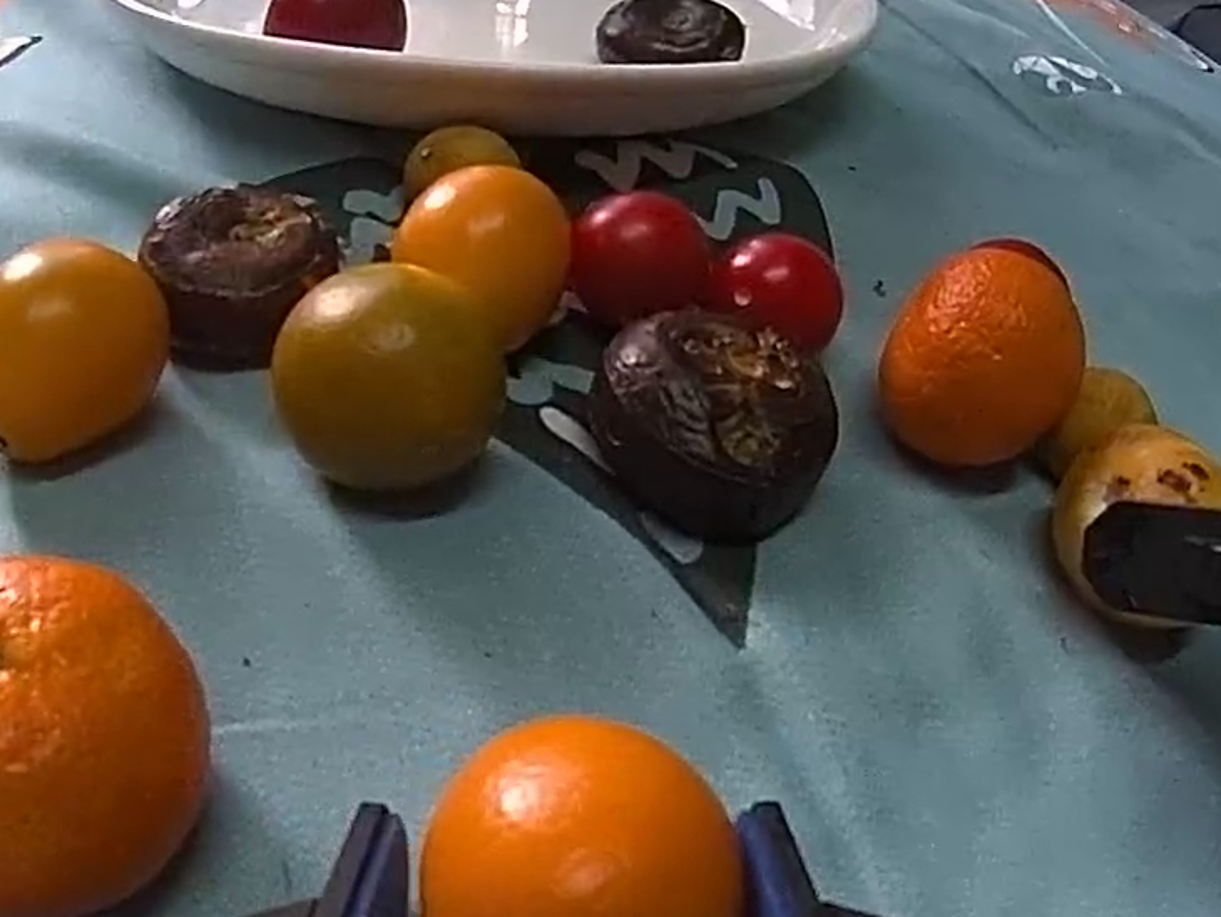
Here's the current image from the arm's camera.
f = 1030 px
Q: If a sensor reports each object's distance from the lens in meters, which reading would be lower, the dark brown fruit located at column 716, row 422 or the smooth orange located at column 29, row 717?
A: The smooth orange
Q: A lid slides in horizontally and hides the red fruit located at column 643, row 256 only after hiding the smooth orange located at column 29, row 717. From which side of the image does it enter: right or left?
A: Left
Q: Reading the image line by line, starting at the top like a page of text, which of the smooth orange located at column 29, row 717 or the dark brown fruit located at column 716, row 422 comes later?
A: The smooth orange
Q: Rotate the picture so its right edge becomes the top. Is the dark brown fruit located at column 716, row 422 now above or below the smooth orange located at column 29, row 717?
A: Above
